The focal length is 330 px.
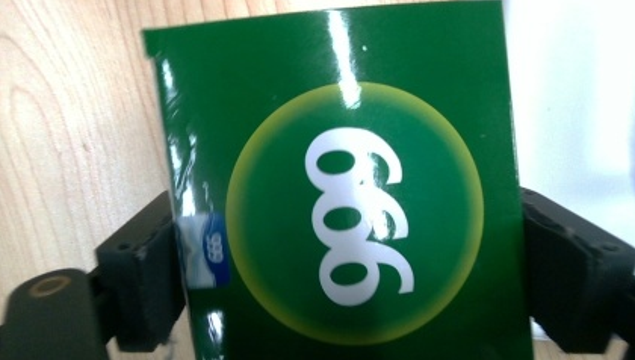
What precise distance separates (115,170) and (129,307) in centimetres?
9.3

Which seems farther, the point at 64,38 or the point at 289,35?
the point at 64,38

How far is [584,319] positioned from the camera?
6.2cm

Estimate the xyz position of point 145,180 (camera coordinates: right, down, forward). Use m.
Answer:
(-0.072, 0.000, 0.138)

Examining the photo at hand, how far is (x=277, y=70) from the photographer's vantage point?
65mm

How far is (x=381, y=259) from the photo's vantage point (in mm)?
69

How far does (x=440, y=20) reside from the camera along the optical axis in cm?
6.7

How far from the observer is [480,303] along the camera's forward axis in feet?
0.238

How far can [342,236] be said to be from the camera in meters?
0.068

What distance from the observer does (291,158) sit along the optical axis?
2.63 inches

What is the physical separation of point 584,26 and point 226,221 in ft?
0.589

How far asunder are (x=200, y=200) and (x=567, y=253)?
0.240 feet

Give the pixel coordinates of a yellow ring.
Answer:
(354,211)

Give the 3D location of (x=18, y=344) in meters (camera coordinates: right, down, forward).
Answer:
(-0.043, 0.024, 0.048)

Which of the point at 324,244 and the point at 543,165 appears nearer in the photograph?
the point at 324,244

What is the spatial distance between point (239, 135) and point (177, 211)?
1.9 cm

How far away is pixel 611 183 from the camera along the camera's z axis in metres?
0.152

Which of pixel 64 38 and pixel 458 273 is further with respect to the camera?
pixel 64 38
